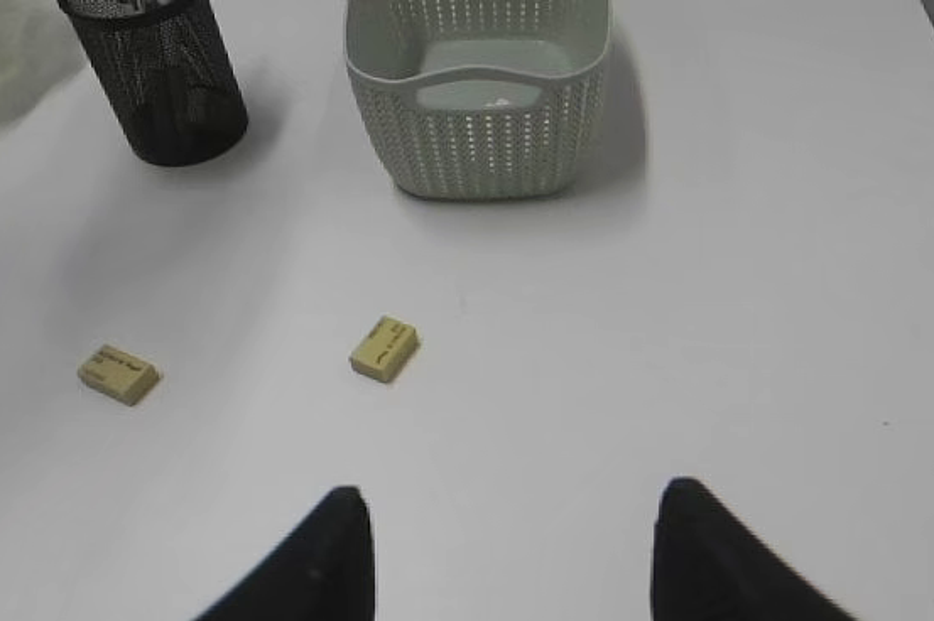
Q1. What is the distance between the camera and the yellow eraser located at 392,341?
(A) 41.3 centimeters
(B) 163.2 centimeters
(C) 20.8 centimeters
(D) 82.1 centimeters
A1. A

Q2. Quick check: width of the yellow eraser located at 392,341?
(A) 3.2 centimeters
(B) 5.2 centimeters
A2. A

